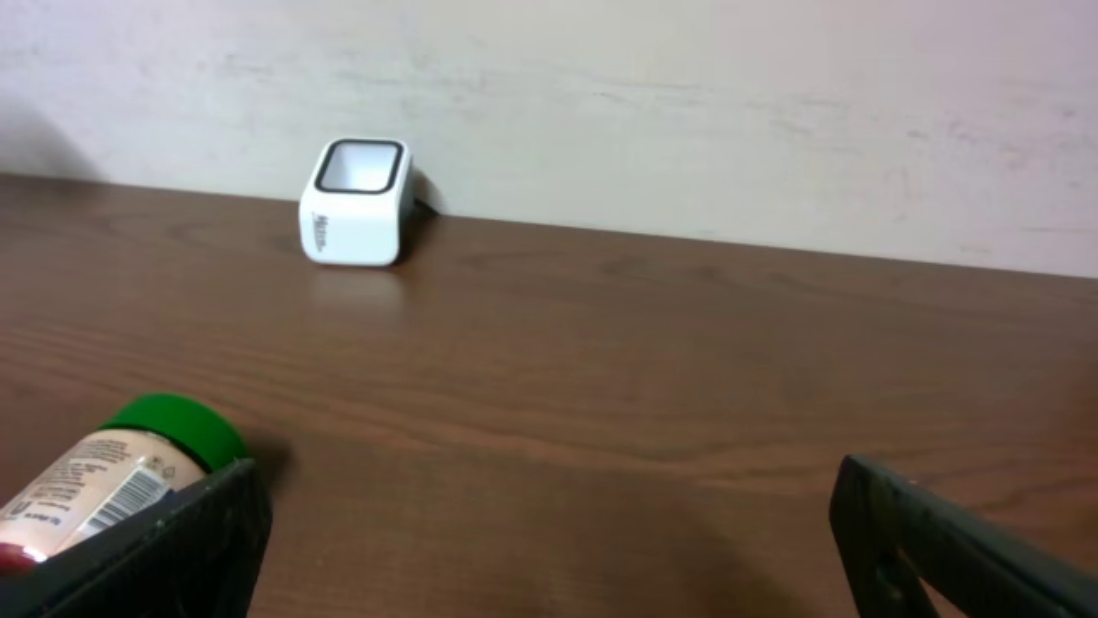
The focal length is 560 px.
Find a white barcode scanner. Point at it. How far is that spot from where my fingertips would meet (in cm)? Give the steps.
Where the fingertips would meet: at (542, 511), depth ~ 9.5 cm
White barcode scanner: at (355, 206), depth ~ 48.1 cm
Ahead = object depth - fingertip depth = 48.1 - 9.5 = 38.6 cm
Right of the fingertips ~ -16.2 cm
Down from the fingertips ~ -12.1 cm
Straight-line distance = sqrt(ahead**2 + right**2 + down**2) = sqrt(38.6**2 + (-16.2)**2 + (-12.1)**2) = 43.6 cm
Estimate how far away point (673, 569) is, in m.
0.264
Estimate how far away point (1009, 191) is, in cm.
52.5
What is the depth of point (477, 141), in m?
0.575
